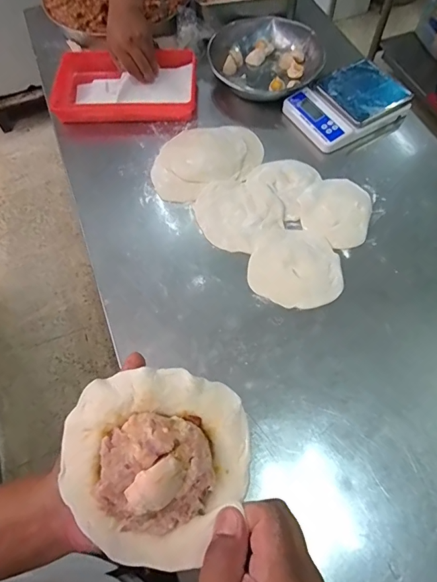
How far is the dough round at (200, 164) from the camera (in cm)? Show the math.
Opposite edges: (153, 185), (256, 135)
True size: about 22.1 cm
Size in pixels = sqrt((256 - 153)^2 + (185 - 135)^2) = 114 px
Focal length: about 400 px
Depth = focal length * true size / size in pixels = 400 * 22.1 / 114 = 77.5 cm
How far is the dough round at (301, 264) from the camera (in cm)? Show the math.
Opposite edges: (246, 273), (342, 272)
True size: about 15.8 cm
Size in pixels = sqrt((342 - 246)^2 + (273 - 272)^2) = 96 px
Depth = focal length * true size / size in pixels = 400 * 15.8 / 96 = 65.8 cm
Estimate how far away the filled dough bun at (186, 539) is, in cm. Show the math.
Opposite edges: (154, 368), (154, 569)
True size: about 14.2 cm
Size in pixels = 569 - 368 = 201 px
Depth = focal length * true size / size in pixels = 400 * 14.2 / 201 = 28.3 cm
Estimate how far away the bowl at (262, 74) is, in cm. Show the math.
Opposite edges: (207, 57), (325, 57)
True size: about 25.4 cm
Size in pixels = 325 - 207 = 118 px
Depth = focal length * true size / size in pixels = 400 * 25.4 / 118 = 86.1 cm
